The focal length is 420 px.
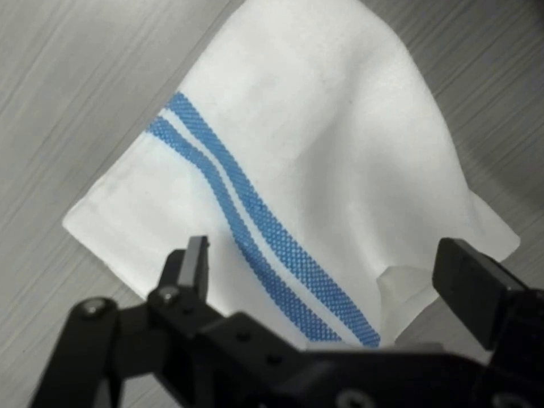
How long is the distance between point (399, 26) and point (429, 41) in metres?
0.014

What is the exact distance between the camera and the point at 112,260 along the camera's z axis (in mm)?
195

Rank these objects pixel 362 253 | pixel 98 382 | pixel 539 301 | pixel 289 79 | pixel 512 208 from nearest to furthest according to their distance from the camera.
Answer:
pixel 98 382, pixel 539 301, pixel 289 79, pixel 362 253, pixel 512 208

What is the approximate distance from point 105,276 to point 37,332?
0.198 ft

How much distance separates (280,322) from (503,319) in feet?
0.253

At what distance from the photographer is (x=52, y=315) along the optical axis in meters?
0.233

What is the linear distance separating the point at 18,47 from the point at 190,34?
7.9 cm

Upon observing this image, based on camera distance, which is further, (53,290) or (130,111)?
(53,290)

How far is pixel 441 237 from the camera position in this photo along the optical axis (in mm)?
174

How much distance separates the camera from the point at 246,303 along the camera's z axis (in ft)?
0.570

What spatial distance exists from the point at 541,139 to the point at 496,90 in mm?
31

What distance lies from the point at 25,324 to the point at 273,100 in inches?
7.86

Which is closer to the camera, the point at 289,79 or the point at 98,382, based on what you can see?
the point at 98,382

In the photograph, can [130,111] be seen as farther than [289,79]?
Yes

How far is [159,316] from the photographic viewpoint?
10.6cm

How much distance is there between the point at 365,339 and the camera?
0.550 feet

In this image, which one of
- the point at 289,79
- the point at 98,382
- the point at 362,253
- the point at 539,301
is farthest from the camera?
the point at 362,253

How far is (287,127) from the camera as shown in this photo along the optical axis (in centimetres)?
15.4

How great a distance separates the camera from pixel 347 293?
6.51 inches

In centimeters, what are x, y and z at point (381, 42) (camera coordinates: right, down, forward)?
(3.9, -5.8, 15.3)

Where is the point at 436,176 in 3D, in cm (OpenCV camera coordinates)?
(6.3, -1.1, 16.6)

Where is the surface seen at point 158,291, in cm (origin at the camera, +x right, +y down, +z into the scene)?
(-3.1, 2.4, 11.3)

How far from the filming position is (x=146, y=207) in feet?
0.615
